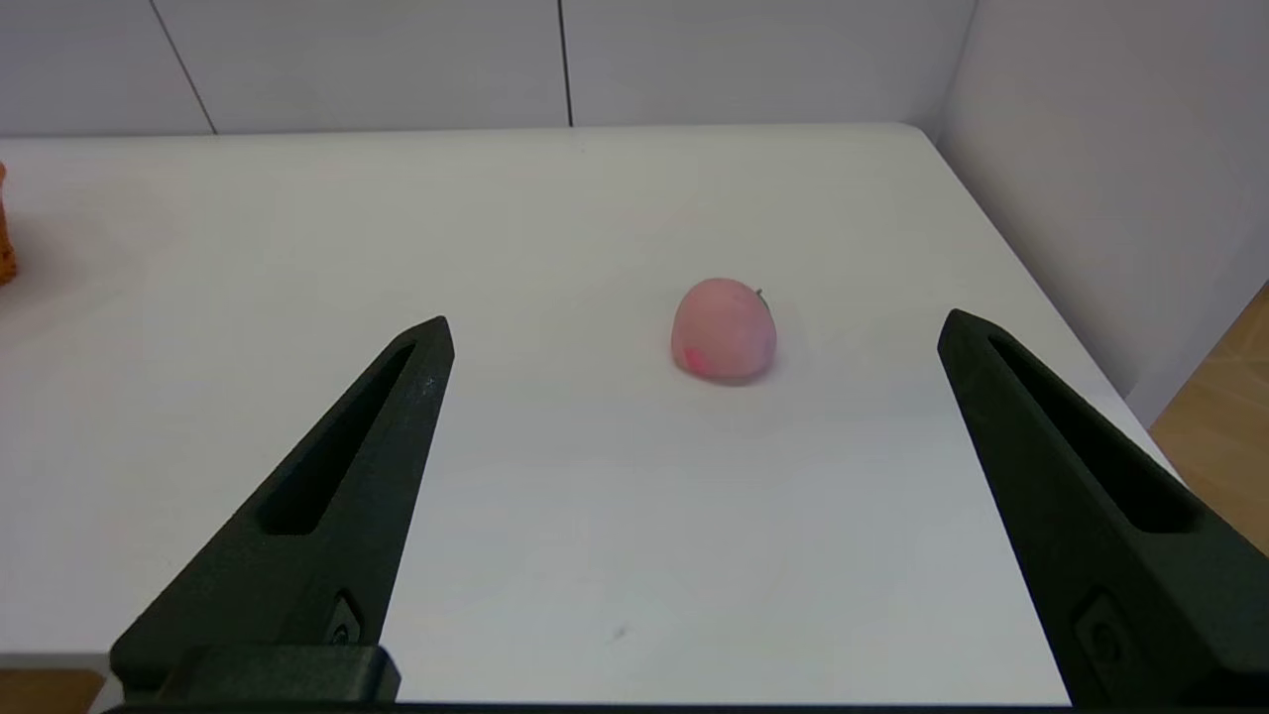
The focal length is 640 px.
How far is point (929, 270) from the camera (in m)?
0.484
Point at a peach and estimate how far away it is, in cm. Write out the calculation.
Position in the image: (724, 330)
Edges: (673, 324), (776, 337)
Span in the image = √((776 − 673)² + (337 − 324)²) = 104 px
Physical span ≈ 6.4 cm
Distance = focal length × physical span / span in the image = 640 × 6.4 / 104 = 39.4 cm
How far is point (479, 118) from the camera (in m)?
0.711
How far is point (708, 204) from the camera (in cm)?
57.7
